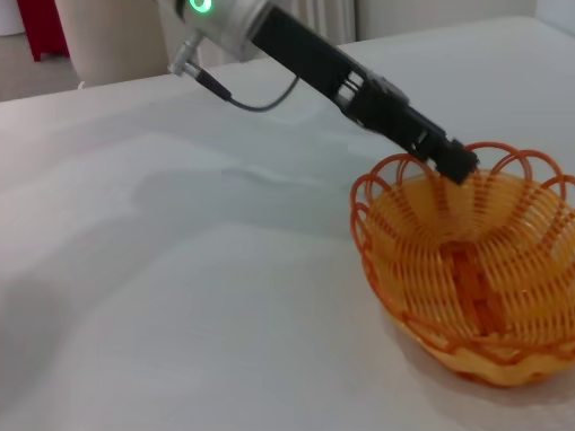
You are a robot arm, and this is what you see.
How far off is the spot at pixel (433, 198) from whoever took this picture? 40.2 cm.
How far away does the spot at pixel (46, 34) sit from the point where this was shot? 232.9 cm.
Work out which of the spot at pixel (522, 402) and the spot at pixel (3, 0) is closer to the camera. The spot at pixel (522, 402).
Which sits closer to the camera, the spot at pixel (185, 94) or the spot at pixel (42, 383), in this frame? The spot at pixel (42, 383).
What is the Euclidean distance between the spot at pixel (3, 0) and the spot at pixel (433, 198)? 249.6 cm.
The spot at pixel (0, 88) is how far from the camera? 215.5 cm.
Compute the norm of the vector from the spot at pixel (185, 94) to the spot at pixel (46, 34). 188.8 cm.
